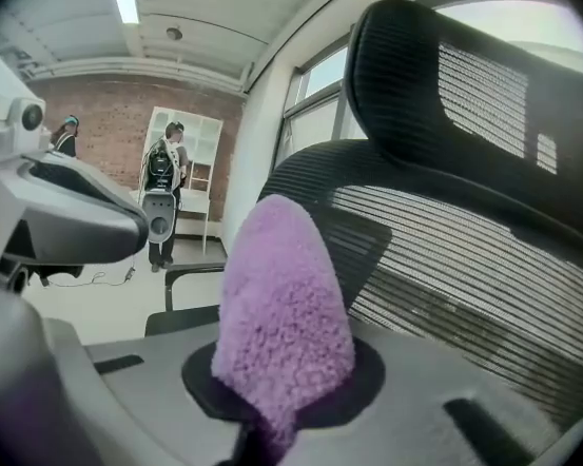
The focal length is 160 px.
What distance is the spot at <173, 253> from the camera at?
About 181.9 cm.
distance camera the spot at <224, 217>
About 251.1 cm from the camera.
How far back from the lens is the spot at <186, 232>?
Estimated at 240.7 cm.
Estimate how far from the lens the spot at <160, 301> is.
103.1 cm, roughly.
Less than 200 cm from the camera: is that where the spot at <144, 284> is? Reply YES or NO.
YES
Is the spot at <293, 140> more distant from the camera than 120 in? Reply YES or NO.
NO
